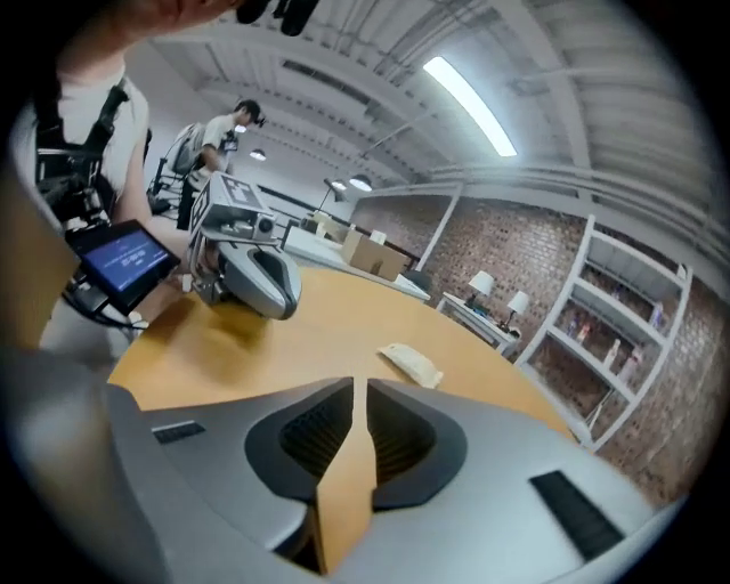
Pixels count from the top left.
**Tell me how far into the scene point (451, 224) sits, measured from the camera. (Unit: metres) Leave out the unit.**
2.62

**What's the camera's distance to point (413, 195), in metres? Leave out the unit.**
3.62

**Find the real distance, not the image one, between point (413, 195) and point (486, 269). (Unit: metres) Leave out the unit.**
2.58

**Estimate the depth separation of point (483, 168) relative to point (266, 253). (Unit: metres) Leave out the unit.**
1.62

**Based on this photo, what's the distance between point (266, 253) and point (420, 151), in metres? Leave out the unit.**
3.68

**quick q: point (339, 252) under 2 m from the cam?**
yes

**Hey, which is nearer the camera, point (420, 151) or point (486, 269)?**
point (486, 269)

